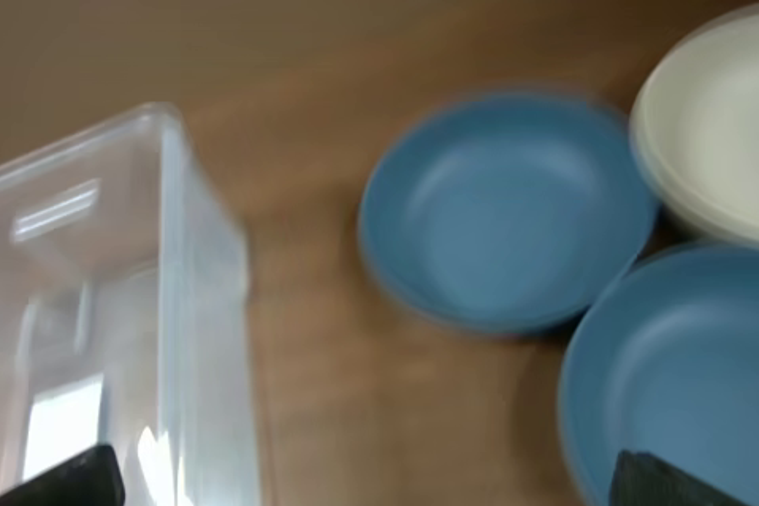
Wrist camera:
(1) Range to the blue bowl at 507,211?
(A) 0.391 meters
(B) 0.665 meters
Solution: A
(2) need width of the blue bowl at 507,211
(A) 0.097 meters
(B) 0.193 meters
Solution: B
